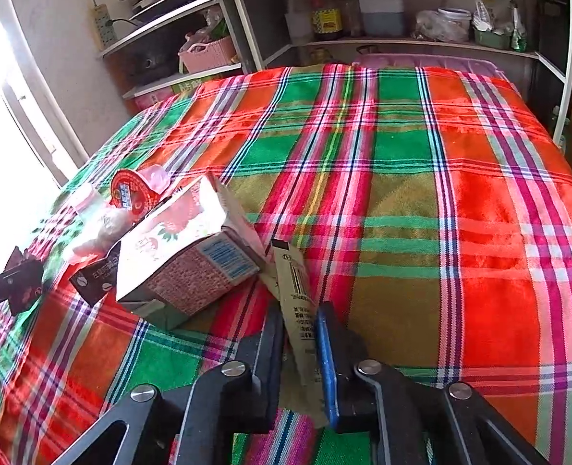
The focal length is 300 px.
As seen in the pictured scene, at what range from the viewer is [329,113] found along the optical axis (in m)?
0.261

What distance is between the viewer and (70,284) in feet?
0.642

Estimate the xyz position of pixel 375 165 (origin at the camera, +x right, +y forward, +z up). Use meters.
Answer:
(0.061, 0.193, 0.046)

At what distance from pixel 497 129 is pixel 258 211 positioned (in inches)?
8.16

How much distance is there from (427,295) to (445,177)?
8.7 cm

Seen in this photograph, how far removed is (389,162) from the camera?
0.192 meters

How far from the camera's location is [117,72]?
3.458ft

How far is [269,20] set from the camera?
0.869m

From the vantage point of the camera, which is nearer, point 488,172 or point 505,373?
point 505,373

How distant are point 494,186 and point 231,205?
16.0cm

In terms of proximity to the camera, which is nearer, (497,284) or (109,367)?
(497,284)

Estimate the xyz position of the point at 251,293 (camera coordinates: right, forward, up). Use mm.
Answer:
(-18, 150, -31)

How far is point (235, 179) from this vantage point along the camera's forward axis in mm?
223

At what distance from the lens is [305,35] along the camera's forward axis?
0.965m

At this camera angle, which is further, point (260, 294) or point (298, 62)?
point (298, 62)

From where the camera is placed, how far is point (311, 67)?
32.0cm

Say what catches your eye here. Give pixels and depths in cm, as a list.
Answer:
- pink strawberry milk carton [184, 251]: 12.0 cm
- flat beige paper sachet [296, 294]: 11.8 cm

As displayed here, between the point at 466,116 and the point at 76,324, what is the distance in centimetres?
35.5
